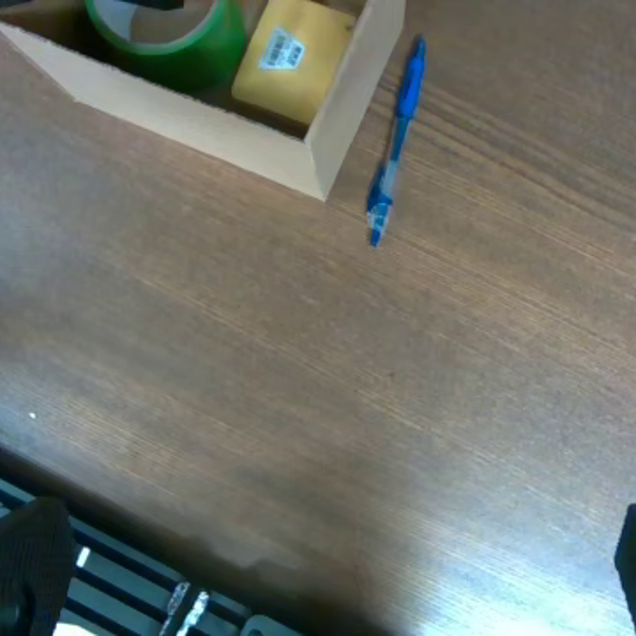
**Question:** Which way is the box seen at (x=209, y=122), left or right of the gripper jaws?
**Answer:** Left.

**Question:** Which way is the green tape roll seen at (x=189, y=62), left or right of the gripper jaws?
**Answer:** Left.

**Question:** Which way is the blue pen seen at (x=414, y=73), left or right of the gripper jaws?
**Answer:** Right.

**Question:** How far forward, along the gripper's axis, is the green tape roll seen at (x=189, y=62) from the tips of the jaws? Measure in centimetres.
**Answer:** 33cm.

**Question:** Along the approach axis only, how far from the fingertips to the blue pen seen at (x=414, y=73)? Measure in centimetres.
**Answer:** 35cm.

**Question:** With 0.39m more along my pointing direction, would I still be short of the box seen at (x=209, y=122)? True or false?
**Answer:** False.

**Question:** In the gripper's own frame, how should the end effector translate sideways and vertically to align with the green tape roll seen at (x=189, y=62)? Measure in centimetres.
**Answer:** 10cm left; 7cm up.

